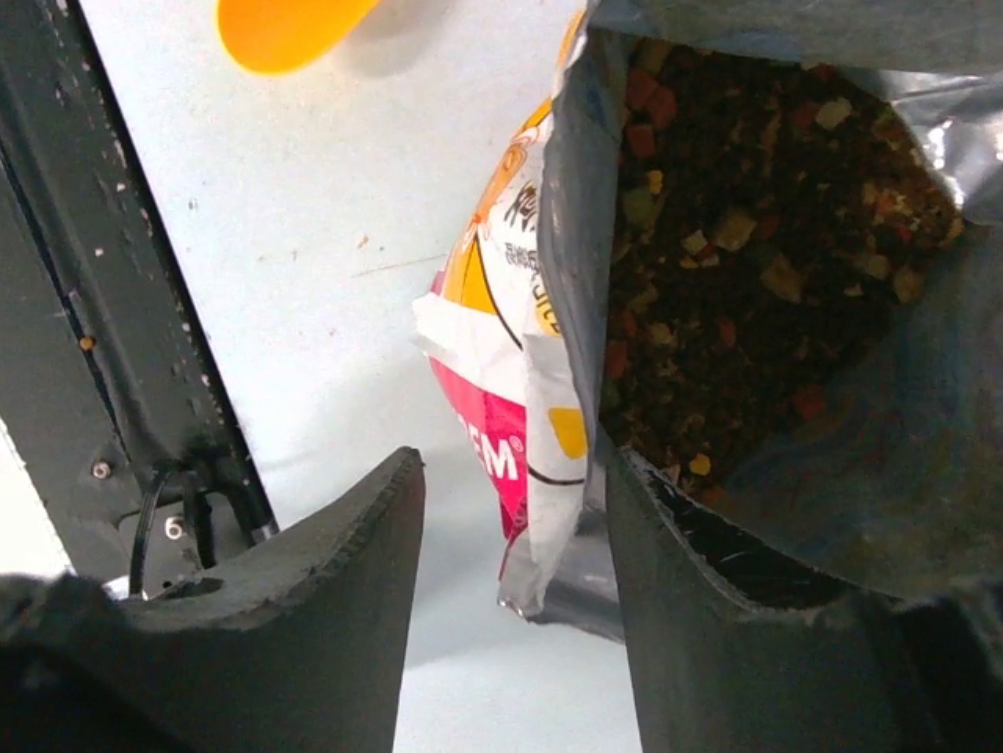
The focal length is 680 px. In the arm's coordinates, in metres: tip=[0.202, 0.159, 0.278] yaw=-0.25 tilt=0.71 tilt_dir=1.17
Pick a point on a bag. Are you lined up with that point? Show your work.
Bag: at (986, 469)
Spot straight below the gripper: (464, 325)
Gap right in the image ≈ 0.146 m
Gap up in the image ≈ -0.021 m
Image right, in the arm's axes = (cos(yaw), sin(yaw)) = (cos(-0.25), sin(-0.25)) = (0.969, -0.247)
Image up, in the arm's axes = (-sin(yaw), cos(yaw)) = (0.247, 0.969)
Move = gap right · image right + gap up · image up = 0.146 · (0.969, -0.247) + (-0.021) · (0.247, 0.969) = (0.136, -0.056) m
Target = tip + move = (0.202, 0.159) + (0.136, -0.056) = (0.338, 0.103) m
Length of the move = √(0.136² + (-0.056)²) = 0.147 m
Lined up (within 0.02 m)? 0.147 ≥ 0.02, so no
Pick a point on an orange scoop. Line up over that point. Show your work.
Orange scoop: at (281, 32)
Spot straight below the gripper: (464, 325)
Gap right in the image ≈ -0.086 m
Gap up in the image ≈ 0.151 m
Image right, in the arm's axes = (cos(yaw), sin(yaw)) = (cos(-0.25), sin(-0.25)) = (0.969, -0.247)
Image up, in the arm's axes = (-sin(yaw), cos(yaw)) = (0.247, 0.969)
Move = gap right · image right + gap up · image up = -0.086 · (0.969, -0.247) + 0.151 · (0.247, 0.969) = (-0.046, 0.168) m
Target = tip + move = (0.202, 0.159) + (-0.046, 0.168) = (0.156, 0.327) m
Length of the move = √((-0.046)² + 0.168²) = 0.174 m
Already lined up (within 0.02 m)? 0.174 ≥ 0.02, so no
